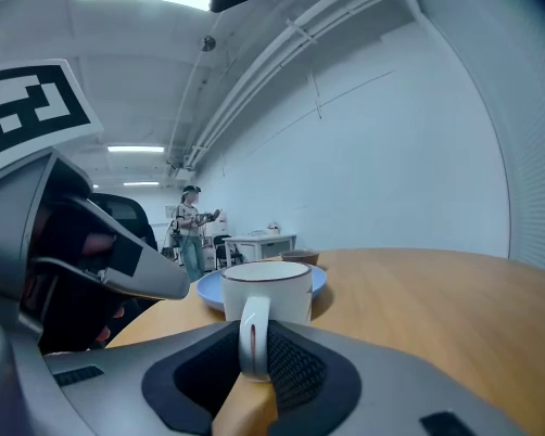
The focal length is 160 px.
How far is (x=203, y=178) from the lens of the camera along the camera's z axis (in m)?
4.594

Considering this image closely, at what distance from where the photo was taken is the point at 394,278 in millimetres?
313

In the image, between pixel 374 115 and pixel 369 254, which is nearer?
pixel 369 254

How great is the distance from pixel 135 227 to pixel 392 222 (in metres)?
1.632

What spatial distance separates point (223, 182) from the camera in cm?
354.4

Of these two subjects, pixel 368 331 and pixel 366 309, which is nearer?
pixel 368 331

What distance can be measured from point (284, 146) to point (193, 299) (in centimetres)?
213.0

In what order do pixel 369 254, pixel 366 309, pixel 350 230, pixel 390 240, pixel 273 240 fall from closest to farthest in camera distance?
pixel 366 309
pixel 369 254
pixel 390 240
pixel 350 230
pixel 273 240

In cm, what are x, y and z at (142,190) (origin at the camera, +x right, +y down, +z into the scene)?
(-469.0, -115.5, 494.3)

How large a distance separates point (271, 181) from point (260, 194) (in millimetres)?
323

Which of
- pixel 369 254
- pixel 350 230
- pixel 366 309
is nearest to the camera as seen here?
pixel 366 309

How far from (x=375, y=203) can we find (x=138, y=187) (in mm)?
6823

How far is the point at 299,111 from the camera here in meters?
1.873

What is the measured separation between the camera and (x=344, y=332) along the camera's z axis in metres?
0.164

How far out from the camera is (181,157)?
4.511 meters

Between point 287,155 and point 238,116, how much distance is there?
5.843 ft

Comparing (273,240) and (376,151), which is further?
(273,240)

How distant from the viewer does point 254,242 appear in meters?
1.654

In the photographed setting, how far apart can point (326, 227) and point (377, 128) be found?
40.47 inches

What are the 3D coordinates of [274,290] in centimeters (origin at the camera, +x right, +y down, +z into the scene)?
(0.2, 4.8, 10.1)

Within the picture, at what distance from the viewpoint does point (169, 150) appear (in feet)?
11.583

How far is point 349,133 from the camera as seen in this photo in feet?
4.706

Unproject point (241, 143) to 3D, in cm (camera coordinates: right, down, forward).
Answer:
(-55.4, -139.6, 291.9)
